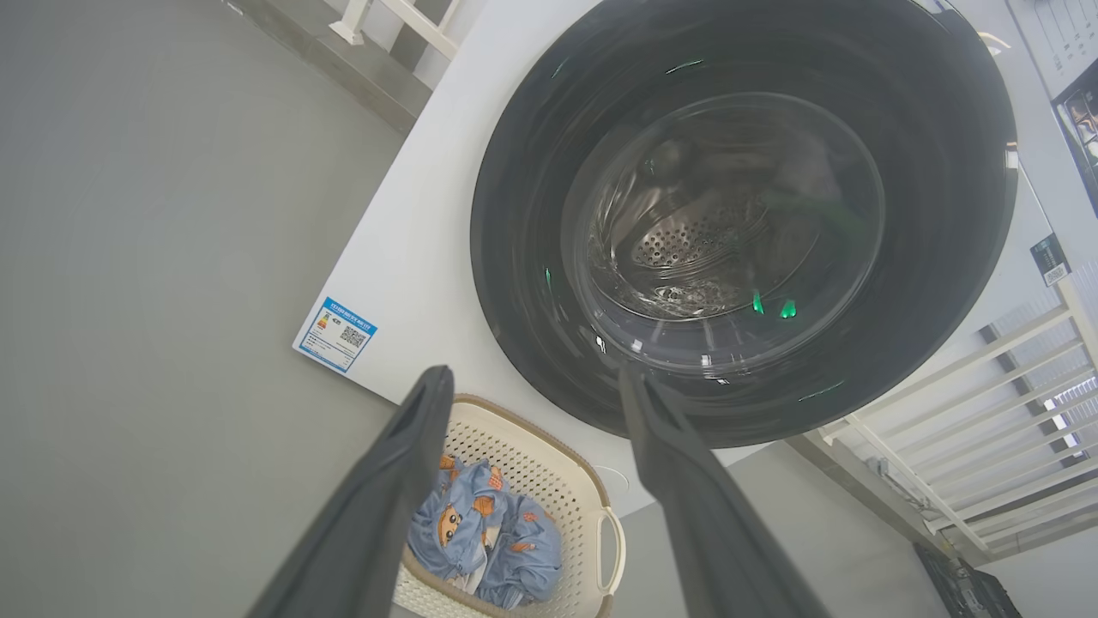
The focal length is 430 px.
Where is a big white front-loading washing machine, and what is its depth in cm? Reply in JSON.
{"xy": [726, 191], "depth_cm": 42.1}
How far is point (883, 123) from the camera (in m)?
0.319
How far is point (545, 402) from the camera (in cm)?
55.7
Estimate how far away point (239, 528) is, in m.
0.395
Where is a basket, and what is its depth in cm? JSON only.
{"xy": [551, 475], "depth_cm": 59.5}
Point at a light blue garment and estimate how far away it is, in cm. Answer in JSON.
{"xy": [520, 580], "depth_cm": 48.8}
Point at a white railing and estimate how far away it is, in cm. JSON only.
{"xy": [939, 475], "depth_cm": 165.5}
